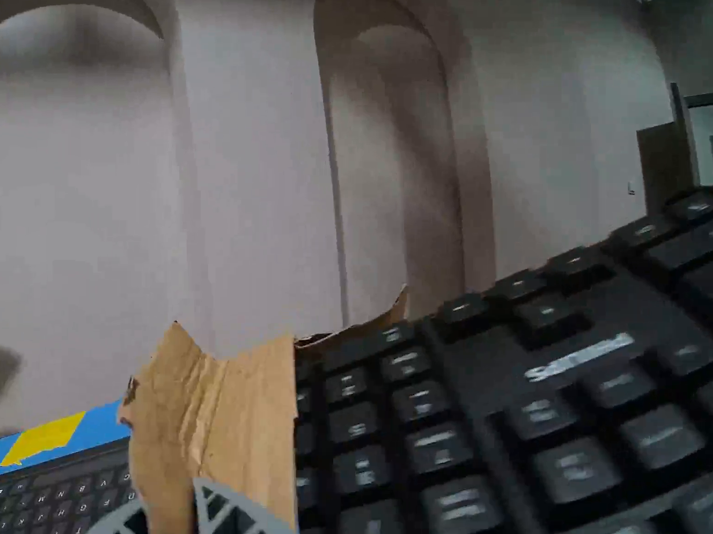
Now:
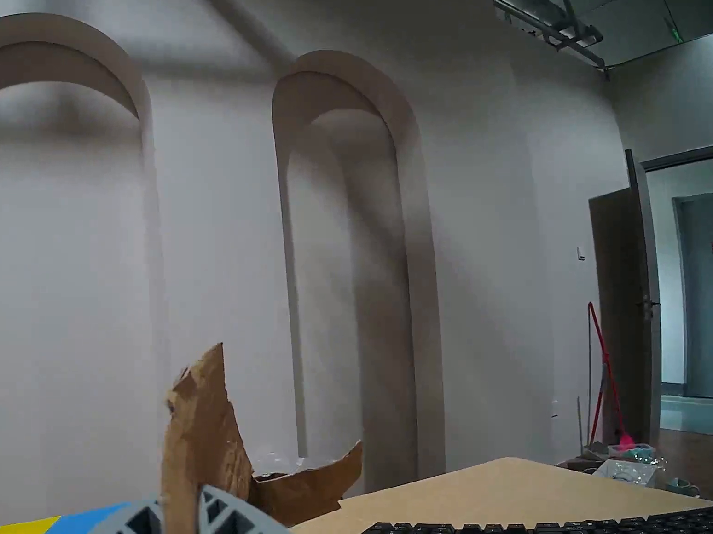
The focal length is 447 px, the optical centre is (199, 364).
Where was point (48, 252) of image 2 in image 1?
[72, 194]
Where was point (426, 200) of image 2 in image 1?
[481, 125]
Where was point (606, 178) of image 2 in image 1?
[649, 112]
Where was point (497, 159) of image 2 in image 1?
[551, 84]
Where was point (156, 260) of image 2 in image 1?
[191, 197]
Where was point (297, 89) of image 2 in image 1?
[338, 4]
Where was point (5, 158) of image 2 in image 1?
[19, 92]
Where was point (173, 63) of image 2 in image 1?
out of view
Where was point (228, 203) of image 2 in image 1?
[269, 130]
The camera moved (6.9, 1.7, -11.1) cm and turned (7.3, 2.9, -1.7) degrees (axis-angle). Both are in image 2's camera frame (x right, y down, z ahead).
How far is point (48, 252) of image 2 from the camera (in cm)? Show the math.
In image 1: (72, 194)
Lens distortion: small
Corrected for the turn = (72, 194) rotated by (-7.3, -2.9, 1.7) degrees = (57, 251)
Shift in x = 57 - 48 = 9 px, too small to triangulate
Depth ≈ 164.6 cm
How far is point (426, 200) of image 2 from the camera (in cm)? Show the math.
In image 1: (481, 125)
Lens distortion: too large to triangulate
Depth ≈ 199.2 cm
